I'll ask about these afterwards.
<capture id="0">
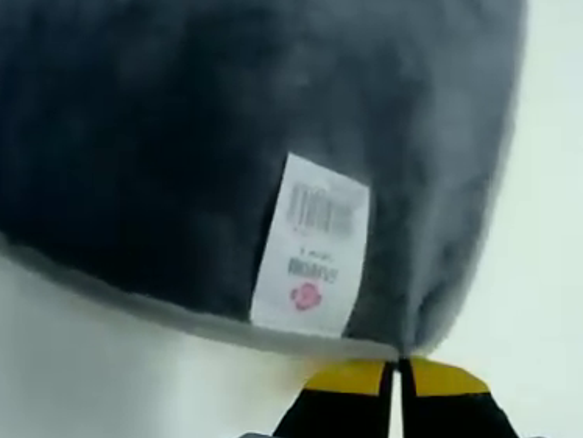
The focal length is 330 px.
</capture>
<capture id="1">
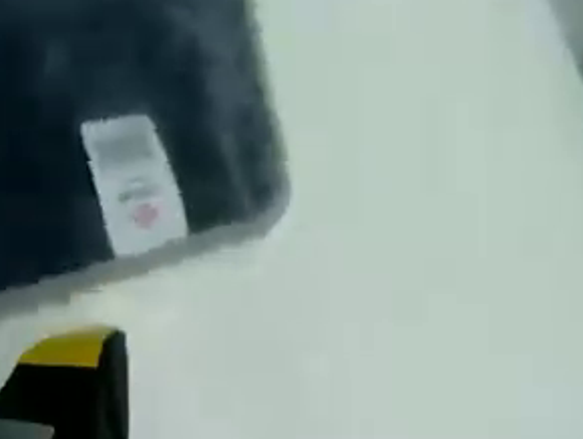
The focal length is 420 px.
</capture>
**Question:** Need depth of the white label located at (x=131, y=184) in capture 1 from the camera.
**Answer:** 15.7 centimeters.

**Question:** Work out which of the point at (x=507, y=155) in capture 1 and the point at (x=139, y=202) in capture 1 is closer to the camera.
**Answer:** The point at (x=139, y=202) in capture 1.

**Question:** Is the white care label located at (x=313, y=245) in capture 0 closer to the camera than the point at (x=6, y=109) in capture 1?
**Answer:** Yes.

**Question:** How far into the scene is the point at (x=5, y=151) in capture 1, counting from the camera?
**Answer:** 12.8 centimeters.

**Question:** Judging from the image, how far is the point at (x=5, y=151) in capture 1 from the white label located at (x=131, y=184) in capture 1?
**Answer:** 5.2 centimeters.

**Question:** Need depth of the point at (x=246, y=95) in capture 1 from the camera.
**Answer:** 19.5 centimeters.

